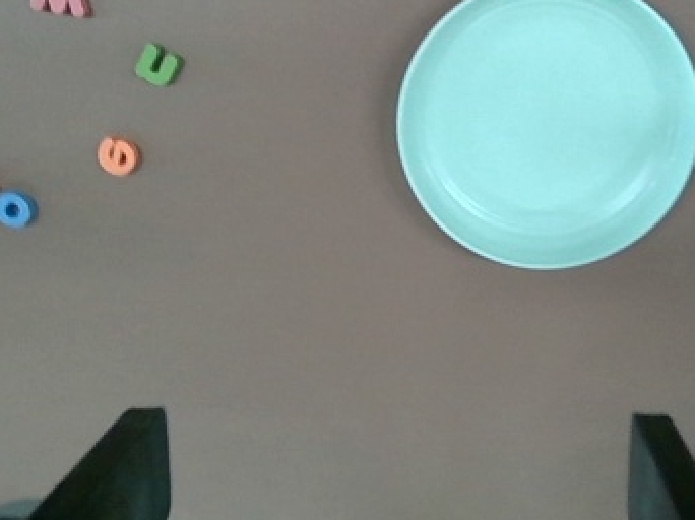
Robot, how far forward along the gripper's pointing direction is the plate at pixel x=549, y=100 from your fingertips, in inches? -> Around 15 in forward.
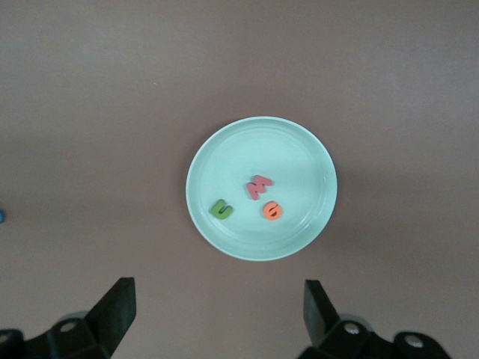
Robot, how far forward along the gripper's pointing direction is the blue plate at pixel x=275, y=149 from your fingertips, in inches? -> Around 9 in forward.
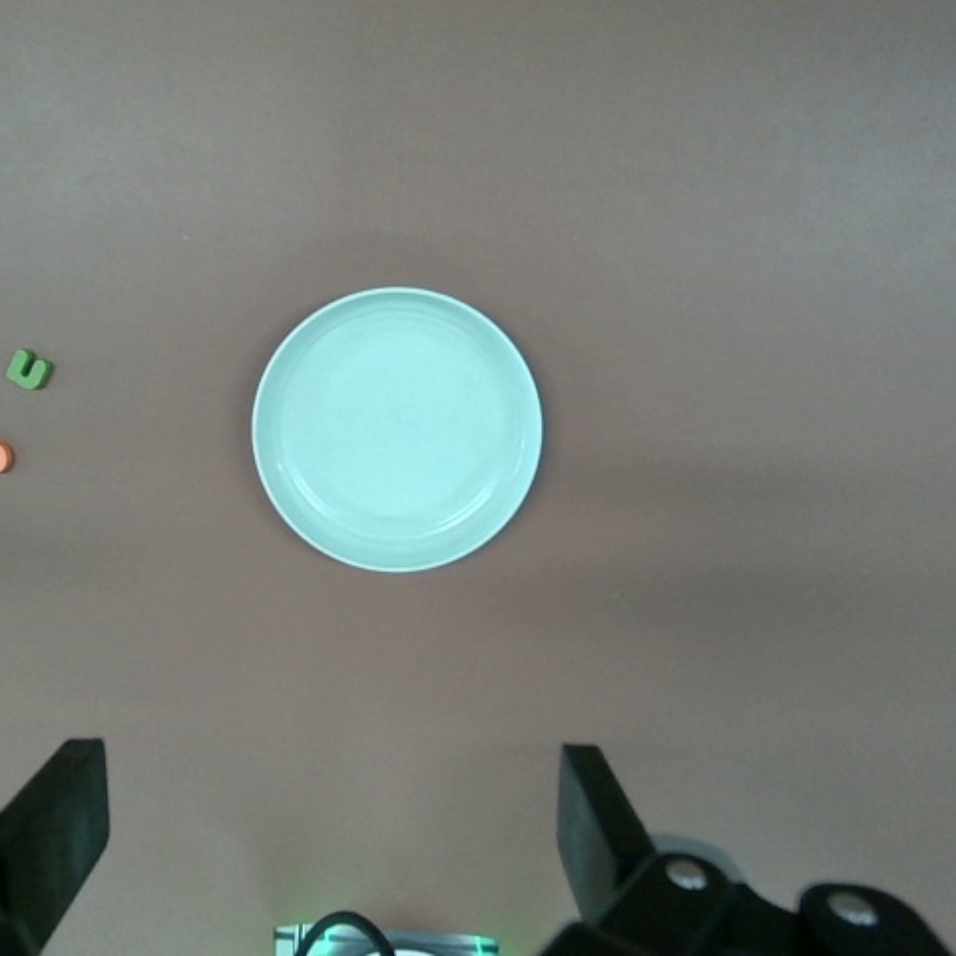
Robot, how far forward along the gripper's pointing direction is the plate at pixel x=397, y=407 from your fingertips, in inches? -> Around 15 in forward.
